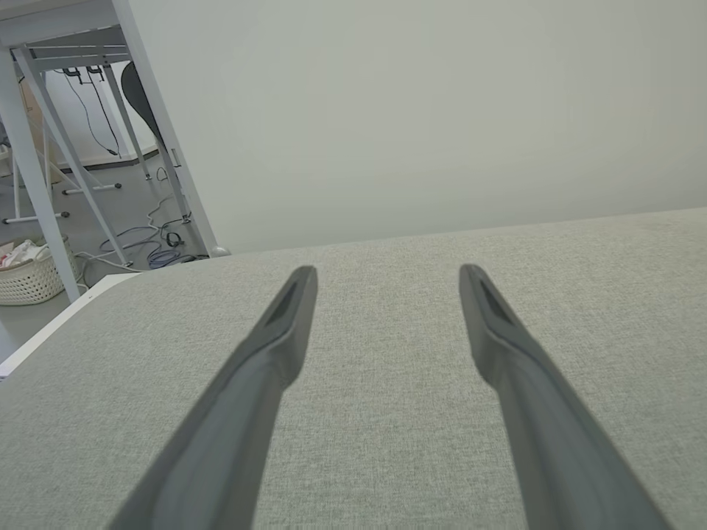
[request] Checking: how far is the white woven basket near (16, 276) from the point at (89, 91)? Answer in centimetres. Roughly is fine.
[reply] 154 centimeters
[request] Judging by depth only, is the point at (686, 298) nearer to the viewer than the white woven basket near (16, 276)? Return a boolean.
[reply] true
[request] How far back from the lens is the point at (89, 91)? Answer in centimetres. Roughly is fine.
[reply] 218 centimeters
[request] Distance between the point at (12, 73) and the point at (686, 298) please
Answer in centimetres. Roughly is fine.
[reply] 133 centimeters
